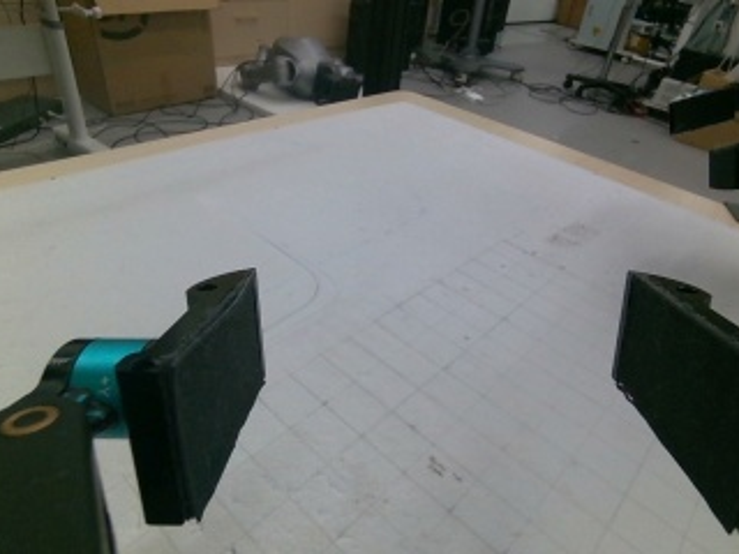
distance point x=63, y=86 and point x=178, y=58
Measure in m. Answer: 0.70 m
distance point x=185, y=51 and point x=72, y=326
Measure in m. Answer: 2.35 m
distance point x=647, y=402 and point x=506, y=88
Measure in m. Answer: 3.47 m
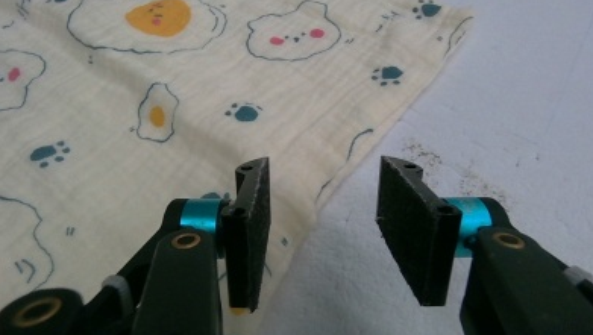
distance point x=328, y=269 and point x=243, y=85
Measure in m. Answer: 0.10 m
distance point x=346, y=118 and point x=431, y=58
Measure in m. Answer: 0.07 m
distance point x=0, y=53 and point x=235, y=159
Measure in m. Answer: 0.17 m
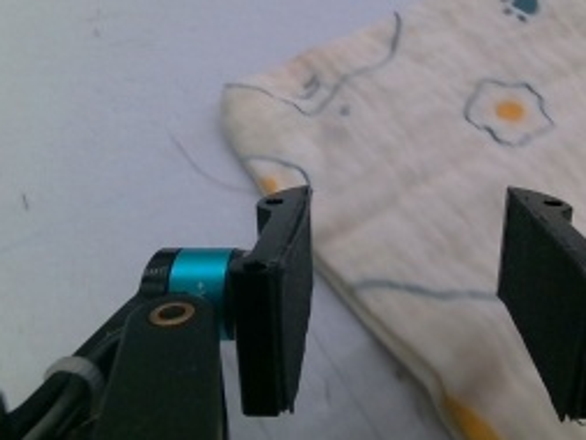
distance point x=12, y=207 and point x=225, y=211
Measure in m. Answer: 0.06 m
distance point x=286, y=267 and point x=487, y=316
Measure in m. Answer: 0.07 m
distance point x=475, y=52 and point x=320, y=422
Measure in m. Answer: 0.13 m
